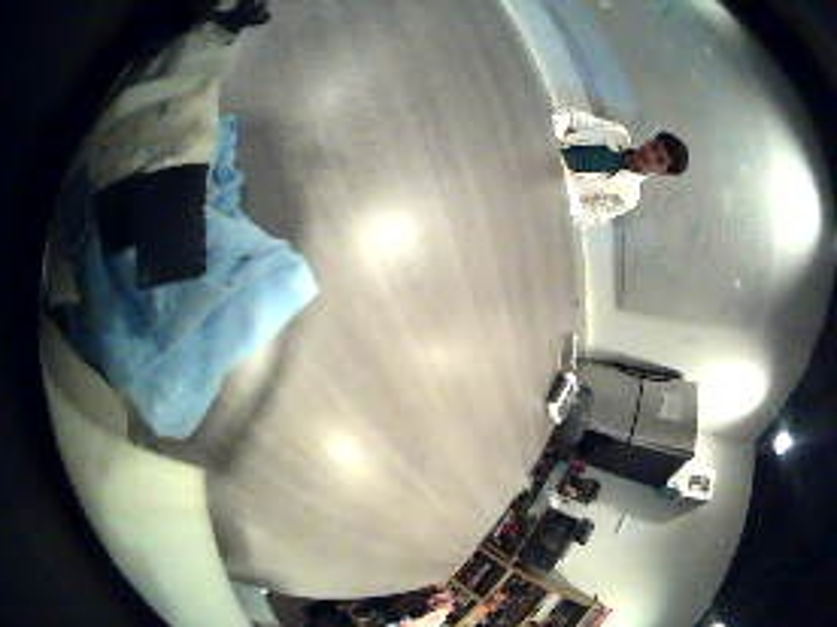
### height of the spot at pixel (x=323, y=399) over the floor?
0 millimeters.

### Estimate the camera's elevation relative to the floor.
227 millimeters.

